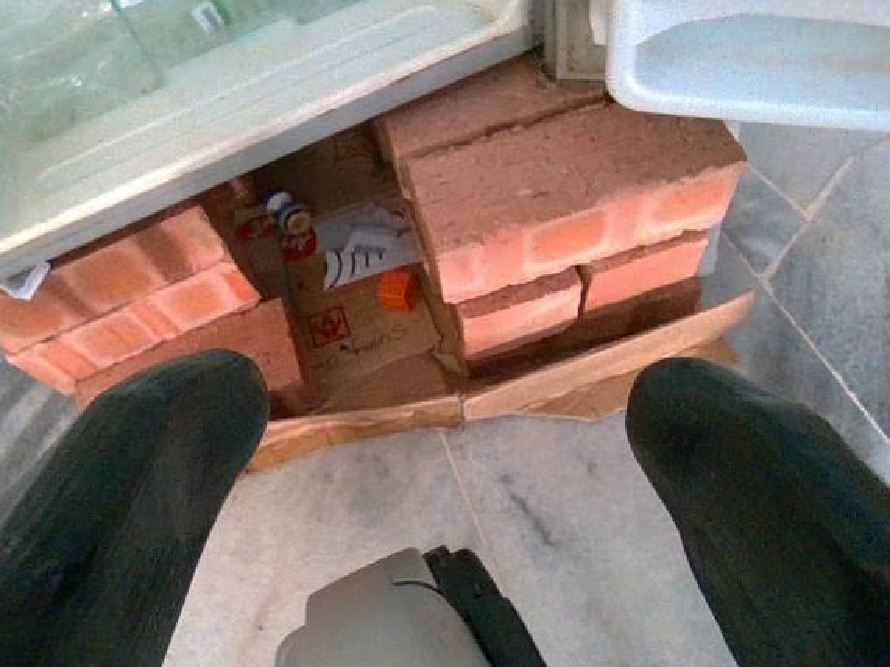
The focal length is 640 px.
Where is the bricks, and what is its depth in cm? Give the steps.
Pixel: (554, 208)
Opposite edges: (421, 234), (736, 140)
Apparent size = √((736 - 421)² + (234 - 140)²) = 329 px
Physical size ≈ 20.0 cm
Distance = focal length · physical size / apparent size = 640 · 20.0 / 329 = 38.9 cm
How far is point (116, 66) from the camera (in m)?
0.433
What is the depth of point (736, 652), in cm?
7.9
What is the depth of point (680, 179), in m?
0.386
